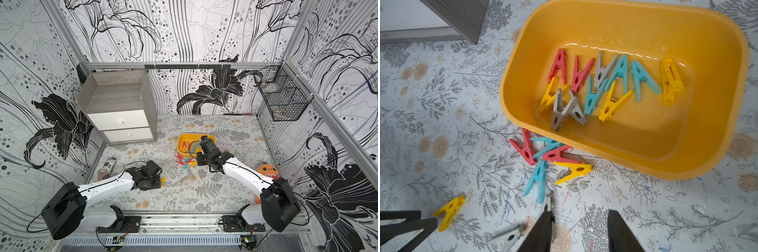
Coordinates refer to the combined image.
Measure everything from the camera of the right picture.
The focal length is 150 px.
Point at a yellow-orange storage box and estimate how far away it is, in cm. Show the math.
Location: (715, 29)
Endpoints: (519, 34), (738, 113)
Size in the image = √((738 − 519)² + (113 − 34)²) = 233 px
Actual size ≈ 25.0 cm
Depth = focal length × actual size / size in the image = 150 × 25.0 / 233 = 16.1 cm
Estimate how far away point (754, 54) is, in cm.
19.2
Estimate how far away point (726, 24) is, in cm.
14.2
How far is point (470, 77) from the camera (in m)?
0.293
